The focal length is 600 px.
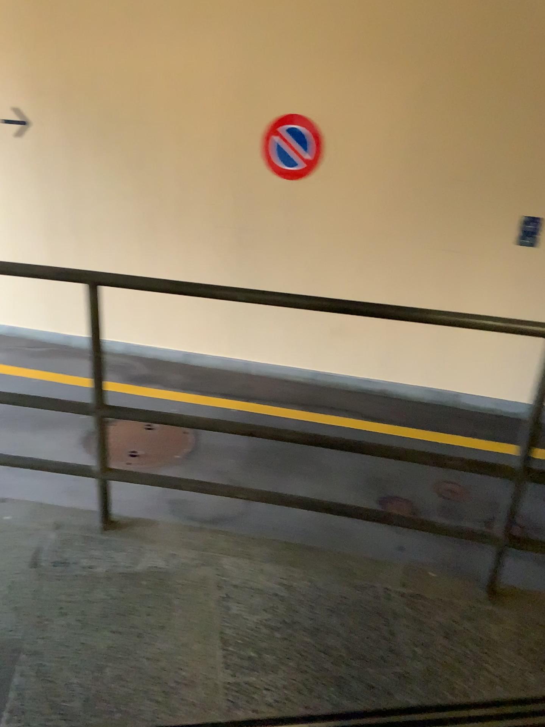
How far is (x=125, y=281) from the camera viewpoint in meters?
1.80

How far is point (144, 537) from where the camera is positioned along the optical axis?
2.11 meters

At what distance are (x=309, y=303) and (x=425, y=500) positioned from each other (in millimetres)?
2501

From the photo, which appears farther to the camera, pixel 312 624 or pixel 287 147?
pixel 287 147

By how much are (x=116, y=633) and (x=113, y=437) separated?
281 cm

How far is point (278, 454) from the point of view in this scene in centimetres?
437

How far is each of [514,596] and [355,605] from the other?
55 cm

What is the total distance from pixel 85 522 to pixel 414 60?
3949 millimetres

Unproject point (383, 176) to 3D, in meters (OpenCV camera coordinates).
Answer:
(0.88, -1.42, 4.76)

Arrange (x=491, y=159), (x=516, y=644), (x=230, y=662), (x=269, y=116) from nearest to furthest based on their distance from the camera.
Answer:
(x=230, y=662) < (x=516, y=644) < (x=491, y=159) < (x=269, y=116)

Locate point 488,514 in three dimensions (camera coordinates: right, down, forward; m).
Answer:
(1.34, 0.98, 3.71)

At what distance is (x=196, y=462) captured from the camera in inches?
173

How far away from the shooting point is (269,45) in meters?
4.66

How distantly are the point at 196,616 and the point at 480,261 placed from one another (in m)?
3.94

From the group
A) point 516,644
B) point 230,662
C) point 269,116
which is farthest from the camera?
point 269,116

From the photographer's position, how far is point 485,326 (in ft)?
4.97

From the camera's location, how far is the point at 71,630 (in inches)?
67.8

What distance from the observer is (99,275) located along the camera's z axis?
179 centimetres

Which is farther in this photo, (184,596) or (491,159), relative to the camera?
(491,159)

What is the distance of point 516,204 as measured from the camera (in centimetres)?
459

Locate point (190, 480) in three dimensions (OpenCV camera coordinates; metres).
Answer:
(-0.27, 0.41, 1.97)

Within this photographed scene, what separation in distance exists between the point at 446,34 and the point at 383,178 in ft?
3.53
